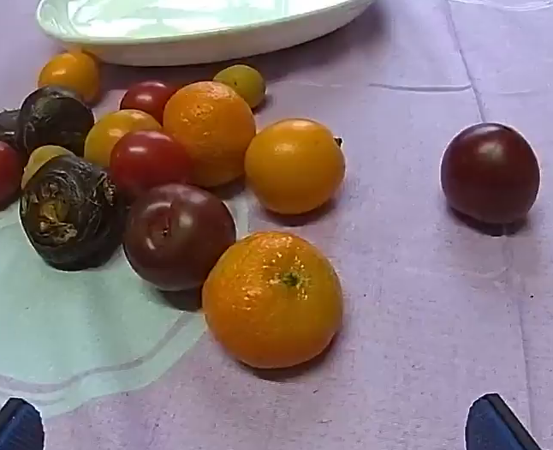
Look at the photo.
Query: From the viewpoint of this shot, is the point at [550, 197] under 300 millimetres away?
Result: Yes
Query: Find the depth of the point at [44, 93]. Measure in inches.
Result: It's about 9.2 inches away.
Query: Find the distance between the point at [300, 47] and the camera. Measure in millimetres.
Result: I'd say 324 millimetres.
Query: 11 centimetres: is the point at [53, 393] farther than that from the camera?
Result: Yes
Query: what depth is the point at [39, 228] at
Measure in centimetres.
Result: About 19.4 centimetres from the camera.
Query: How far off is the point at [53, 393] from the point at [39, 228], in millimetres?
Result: I get 68 millimetres.
